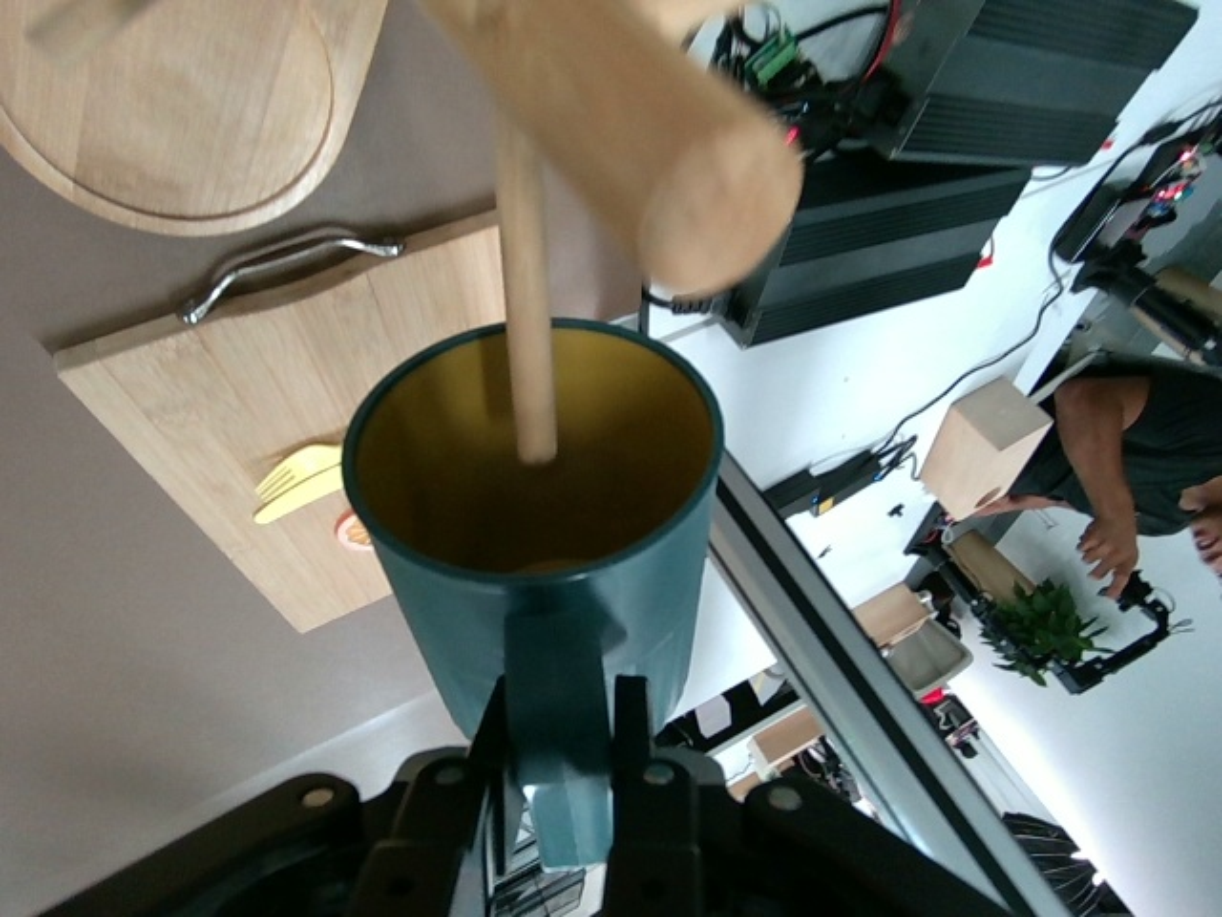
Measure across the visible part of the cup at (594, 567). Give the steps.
Actual size ≈ 6.7 cm
Endpoints: (423, 648), (710, 513)
Size in pixels = √((710 − 423)² + (648 − 513)²) = 317 px
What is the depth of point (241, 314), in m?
0.377
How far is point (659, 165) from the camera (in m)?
0.084
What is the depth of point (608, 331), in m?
0.178
